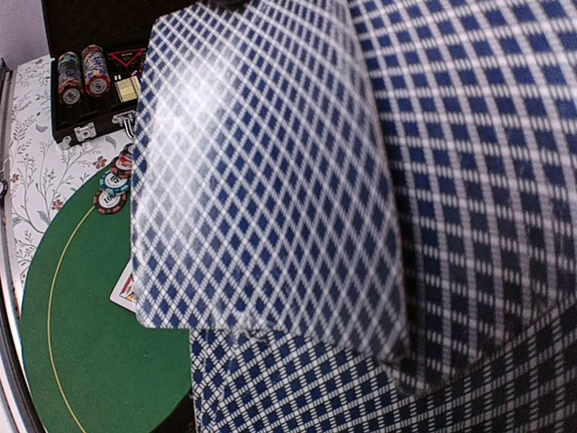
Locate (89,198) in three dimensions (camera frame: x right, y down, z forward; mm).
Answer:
(-231, -18, 301)

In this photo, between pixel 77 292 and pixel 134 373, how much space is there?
0.099 meters

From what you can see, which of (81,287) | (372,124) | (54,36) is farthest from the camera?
(54,36)

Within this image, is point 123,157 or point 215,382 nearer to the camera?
point 215,382

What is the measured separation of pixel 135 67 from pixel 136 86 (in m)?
0.063

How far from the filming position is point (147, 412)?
213 mm

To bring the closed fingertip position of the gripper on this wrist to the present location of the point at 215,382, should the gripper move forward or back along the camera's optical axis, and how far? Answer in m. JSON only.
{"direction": "back", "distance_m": 0.035}

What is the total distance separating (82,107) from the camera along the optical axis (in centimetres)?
35.7

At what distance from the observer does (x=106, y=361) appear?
22.5 cm

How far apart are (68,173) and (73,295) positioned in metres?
0.159

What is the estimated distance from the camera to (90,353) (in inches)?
8.80

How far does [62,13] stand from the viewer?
324 mm

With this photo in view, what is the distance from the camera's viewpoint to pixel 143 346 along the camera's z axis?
24.3cm

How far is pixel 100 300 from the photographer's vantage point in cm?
25.2

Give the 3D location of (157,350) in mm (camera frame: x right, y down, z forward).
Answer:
(-122, 125, 245)

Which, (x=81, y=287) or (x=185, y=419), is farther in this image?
(x=81, y=287)

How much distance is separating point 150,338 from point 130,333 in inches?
0.79

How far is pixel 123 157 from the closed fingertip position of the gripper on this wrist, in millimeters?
330

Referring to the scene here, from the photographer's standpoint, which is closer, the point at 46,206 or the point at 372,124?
the point at 372,124

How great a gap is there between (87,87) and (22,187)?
17.2cm

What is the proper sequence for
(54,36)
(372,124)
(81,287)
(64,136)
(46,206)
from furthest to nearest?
1. (54,36)
2. (64,136)
3. (46,206)
4. (81,287)
5. (372,124)

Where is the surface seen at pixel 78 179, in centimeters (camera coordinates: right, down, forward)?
(-25.7, -4.2, 31.1)

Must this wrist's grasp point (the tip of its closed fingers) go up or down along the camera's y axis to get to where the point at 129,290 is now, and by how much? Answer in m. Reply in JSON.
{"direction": "down", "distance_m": 0.021}

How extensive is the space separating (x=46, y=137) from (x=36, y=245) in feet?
0.559

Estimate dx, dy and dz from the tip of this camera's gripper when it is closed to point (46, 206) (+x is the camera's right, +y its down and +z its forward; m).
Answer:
(-0.288, -0.063, 0.189)

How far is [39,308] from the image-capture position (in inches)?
8.88

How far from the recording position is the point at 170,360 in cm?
24.4
